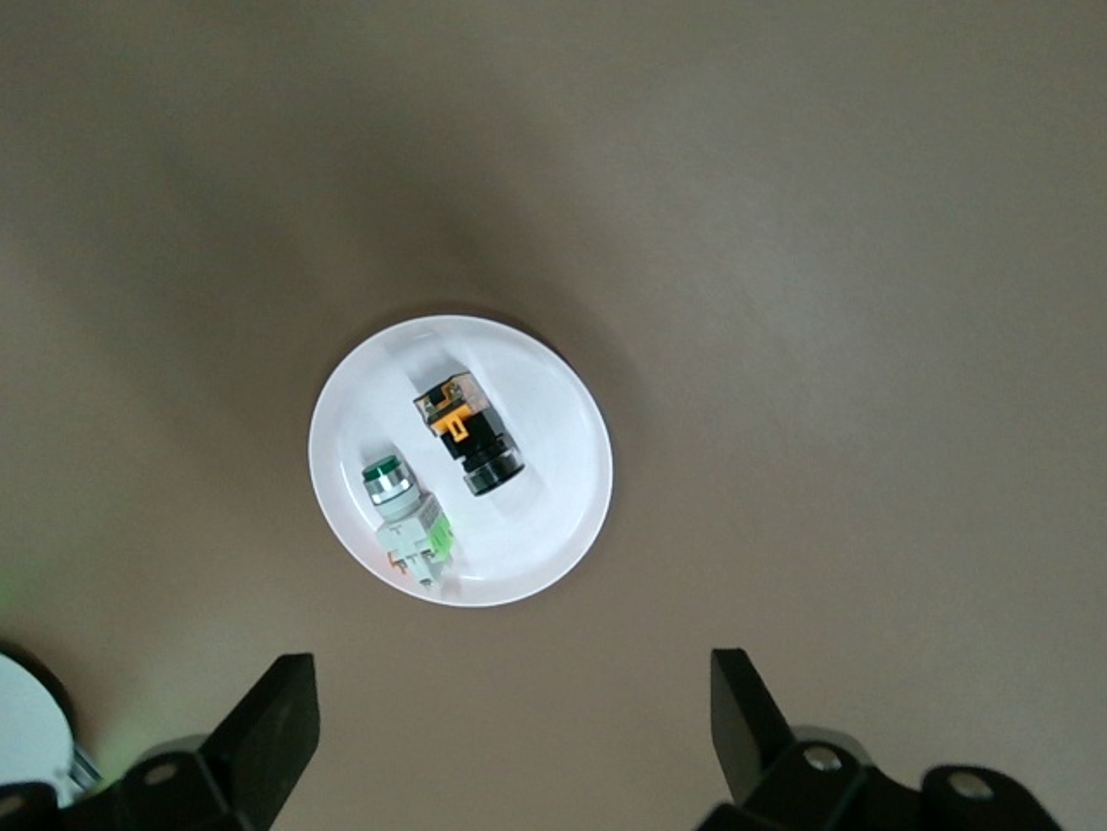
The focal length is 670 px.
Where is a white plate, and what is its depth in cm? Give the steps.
Position in the image: (524, 532)
Edge pixels: (310, 460), (611, 460)
Size in pixels = 611 - 310 = 301 px
True size ≈ 18.1 cm
Depth = focal length * true size / size in pixels = 670 * 18.1 / 301 = 40.3 cm
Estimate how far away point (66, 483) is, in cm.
44.2
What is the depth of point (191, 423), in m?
0.422
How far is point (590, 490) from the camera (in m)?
0.402
